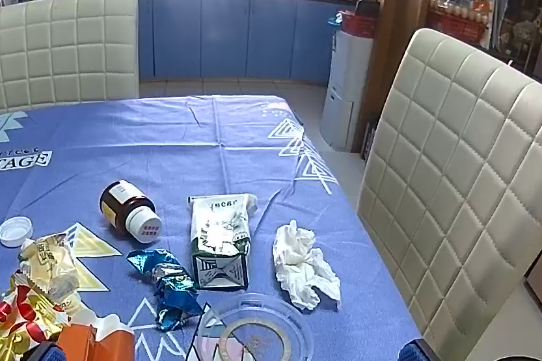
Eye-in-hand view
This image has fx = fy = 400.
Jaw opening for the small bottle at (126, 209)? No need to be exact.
The true width of the small bottle at (126, 209) is 4 cm.
